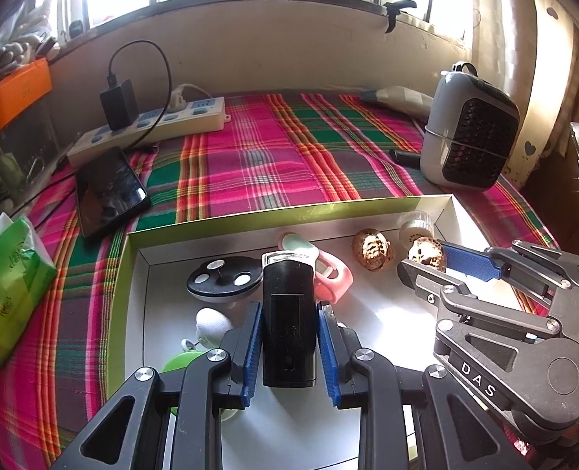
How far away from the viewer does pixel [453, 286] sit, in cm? 11 centimeters
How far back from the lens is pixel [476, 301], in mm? 87 millimeters
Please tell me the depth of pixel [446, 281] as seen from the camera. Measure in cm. 11 centimeters
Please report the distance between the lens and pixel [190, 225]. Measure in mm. 135 millimeters
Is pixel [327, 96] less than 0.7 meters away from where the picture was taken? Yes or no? yes
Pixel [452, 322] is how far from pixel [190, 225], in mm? 146 millimeters
